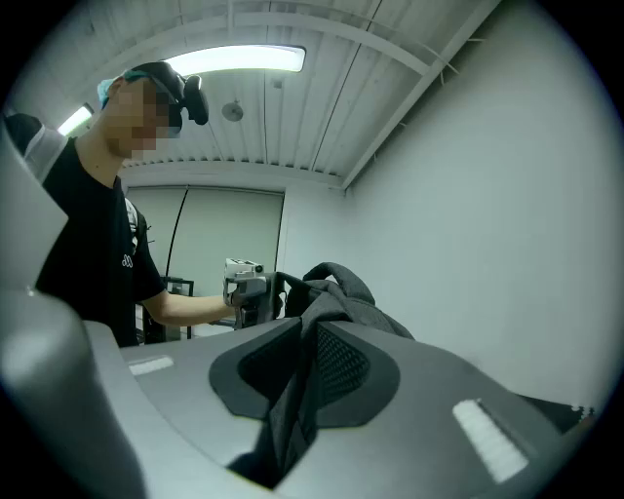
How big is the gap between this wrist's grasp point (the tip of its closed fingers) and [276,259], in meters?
1.988

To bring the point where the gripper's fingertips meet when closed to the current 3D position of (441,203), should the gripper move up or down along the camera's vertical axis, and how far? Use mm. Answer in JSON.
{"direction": "up", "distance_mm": 360}

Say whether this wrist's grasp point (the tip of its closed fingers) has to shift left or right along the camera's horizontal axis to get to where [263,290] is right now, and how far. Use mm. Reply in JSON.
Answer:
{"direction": "left", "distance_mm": 68}

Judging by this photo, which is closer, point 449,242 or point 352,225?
point 449,242

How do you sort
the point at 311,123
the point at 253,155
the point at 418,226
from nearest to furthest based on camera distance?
1. the point at 418,226
2. the point at 311,123
3. the point at 253,155

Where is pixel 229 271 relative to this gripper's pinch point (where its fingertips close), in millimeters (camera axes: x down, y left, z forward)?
(-1, 170, 183)

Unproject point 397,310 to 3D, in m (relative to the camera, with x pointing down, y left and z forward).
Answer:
(0.547, -0.734, 1.114)

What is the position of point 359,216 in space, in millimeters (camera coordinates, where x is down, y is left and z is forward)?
(-418, -646, 1956)

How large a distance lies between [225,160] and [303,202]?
4.753 feet

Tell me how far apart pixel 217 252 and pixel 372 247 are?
7.032ft

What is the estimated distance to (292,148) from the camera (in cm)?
177.4

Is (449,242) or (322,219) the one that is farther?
(322,219)

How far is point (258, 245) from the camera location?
212.0 cm

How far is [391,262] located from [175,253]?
9.726 ft

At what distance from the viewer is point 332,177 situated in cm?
228.6

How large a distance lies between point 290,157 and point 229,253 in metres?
1.681

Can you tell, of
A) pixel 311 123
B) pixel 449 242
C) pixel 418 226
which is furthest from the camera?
pixel 311 123

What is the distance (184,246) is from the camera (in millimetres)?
1903

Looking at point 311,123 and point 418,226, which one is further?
point 311,123

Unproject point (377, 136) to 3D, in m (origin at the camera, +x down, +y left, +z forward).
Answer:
(-1.160, -0.687, 1.261)

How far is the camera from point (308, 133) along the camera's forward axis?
1511mm

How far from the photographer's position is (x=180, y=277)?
1.807m

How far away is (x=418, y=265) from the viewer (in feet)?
3.219

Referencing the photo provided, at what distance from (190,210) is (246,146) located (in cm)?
139.4

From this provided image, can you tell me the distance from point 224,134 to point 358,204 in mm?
2045

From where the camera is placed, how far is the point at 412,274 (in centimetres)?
102.2

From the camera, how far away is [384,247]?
4.617 feet
